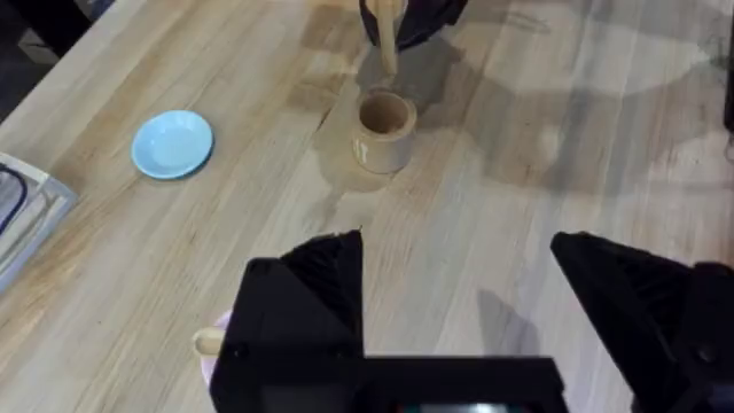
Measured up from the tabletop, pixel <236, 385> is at 26.7 cm.
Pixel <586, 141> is 0.0 cm above the tabletop.
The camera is 35.6 cm above the tabletop.
